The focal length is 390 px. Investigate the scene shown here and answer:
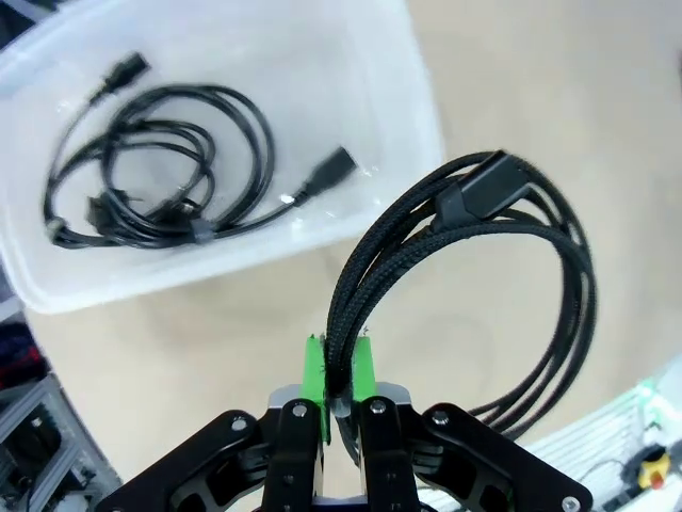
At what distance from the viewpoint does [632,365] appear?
42.5 cm

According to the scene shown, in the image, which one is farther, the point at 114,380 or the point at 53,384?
the point at 53,384

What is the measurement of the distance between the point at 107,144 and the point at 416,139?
0.873ft

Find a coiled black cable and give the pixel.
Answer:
(501, 278)

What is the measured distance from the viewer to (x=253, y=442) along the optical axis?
0.316 feet

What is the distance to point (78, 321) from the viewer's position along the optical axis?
35.1 centimetres

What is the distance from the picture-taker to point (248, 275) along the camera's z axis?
1.164 feet

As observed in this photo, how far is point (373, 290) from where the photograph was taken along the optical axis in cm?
13.2

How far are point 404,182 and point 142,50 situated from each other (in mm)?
270

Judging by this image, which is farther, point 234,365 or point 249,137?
point 234,365

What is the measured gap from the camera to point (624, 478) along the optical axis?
689 mm

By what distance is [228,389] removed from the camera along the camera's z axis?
1.248ft

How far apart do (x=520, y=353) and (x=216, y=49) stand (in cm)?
44.2

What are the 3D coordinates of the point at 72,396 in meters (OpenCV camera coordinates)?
(-0.324, 0.162, 0.370)

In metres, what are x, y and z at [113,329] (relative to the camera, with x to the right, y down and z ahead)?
(-0.239, 0.070, 0.356)

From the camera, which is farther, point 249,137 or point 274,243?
point 274,243

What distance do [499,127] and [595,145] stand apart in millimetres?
129

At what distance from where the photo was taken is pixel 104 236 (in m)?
0.261
